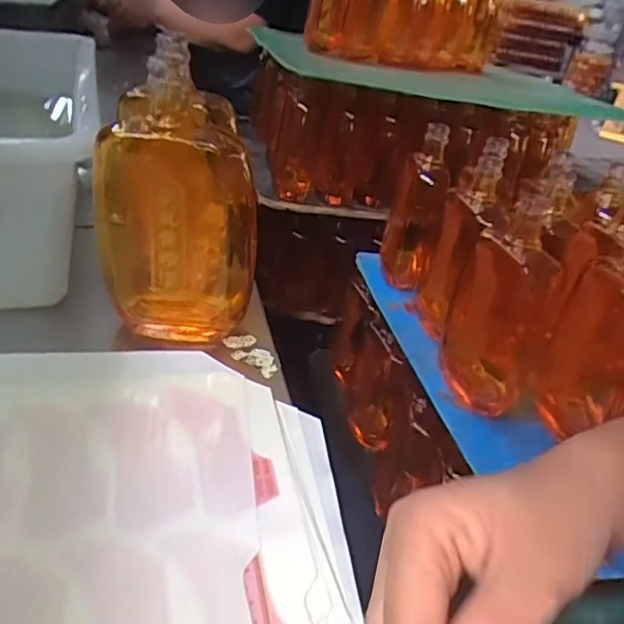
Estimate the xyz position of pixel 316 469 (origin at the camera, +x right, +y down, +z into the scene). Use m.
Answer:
(0.003, 0.095, 0.359)

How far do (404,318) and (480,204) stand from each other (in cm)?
16.5

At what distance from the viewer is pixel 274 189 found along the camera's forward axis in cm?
99.2

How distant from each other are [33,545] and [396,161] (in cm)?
81.8

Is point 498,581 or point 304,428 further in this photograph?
point 304,428

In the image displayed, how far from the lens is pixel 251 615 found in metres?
0.27

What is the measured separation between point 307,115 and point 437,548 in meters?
0.79

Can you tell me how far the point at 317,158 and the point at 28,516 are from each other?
0.80 m

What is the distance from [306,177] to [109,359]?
0.66 meters

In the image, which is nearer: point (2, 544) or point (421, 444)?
point (2, 544)

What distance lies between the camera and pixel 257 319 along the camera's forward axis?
18.97 inches

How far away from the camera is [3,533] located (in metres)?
0.30

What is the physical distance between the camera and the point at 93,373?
15.84 inches

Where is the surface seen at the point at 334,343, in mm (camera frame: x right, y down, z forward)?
(44, 61, 1159)

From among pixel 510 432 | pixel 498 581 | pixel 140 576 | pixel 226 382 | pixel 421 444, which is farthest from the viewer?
pixel 421 444

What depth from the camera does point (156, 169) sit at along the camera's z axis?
38.6 centimetres

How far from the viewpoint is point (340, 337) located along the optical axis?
1156 mm

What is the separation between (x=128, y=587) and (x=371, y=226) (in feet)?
2.75

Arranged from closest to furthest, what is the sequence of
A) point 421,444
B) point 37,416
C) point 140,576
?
point 140,576, point 37,416, point 421,444

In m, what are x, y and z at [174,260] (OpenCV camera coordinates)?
(-0.097, -0.036, 0.422)

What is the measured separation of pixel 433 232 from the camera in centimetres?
94.6

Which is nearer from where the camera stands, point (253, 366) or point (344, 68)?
point (253, 366)

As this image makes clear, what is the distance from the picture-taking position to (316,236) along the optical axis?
1045 millimetres
